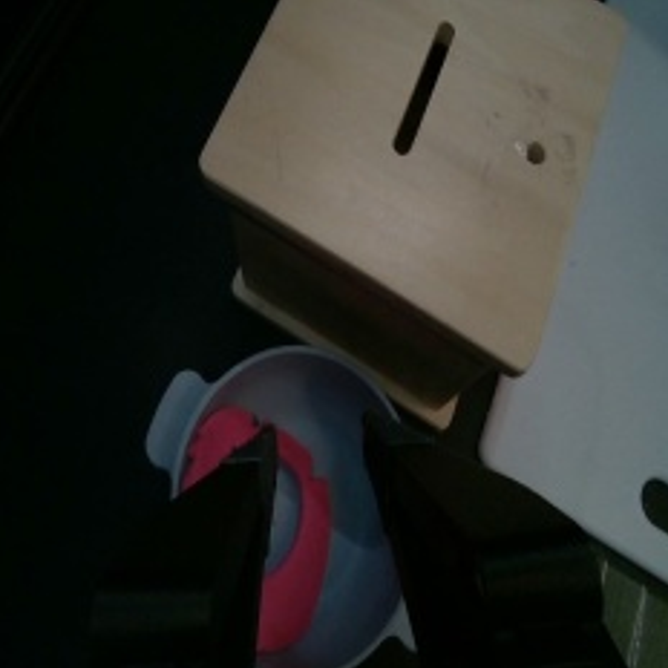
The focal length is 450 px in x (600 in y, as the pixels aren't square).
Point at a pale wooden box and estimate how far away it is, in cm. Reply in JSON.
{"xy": [433, 263], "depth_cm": 18.9}
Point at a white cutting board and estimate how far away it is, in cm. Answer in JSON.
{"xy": [597, 416], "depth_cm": 28.6}
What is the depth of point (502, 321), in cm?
18.6
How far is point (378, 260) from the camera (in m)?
0.189
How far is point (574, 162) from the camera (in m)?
0.200
